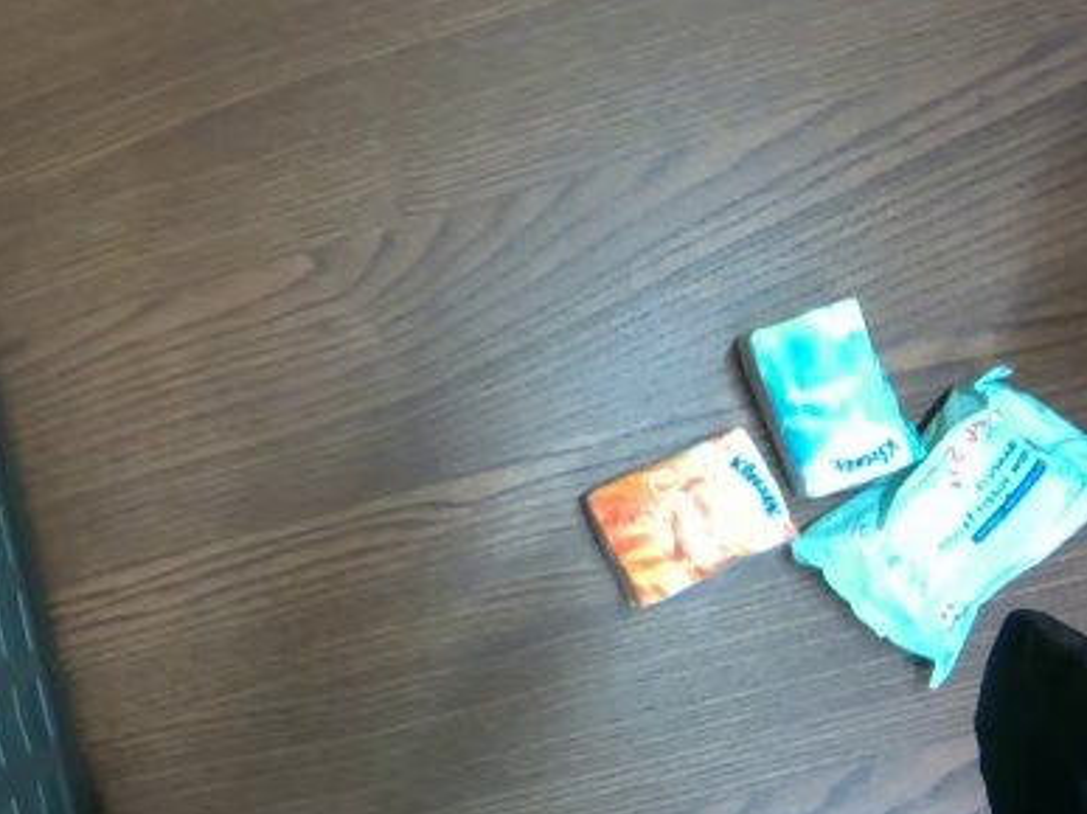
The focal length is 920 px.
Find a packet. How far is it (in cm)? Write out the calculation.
Location: (931, 540)
Endpoints: (861, 620), (1058, 415)
Size in the image = √((1058 − 861)² + (620 − 415)²) = 284 px
True size ≈ 11.9 cm
Depth = focal length × true size / size in the image = 920 × 11.9 / 284 = 38.5 cm
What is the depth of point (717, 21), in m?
0.44
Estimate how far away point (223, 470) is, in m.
0.43
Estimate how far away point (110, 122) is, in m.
0.47
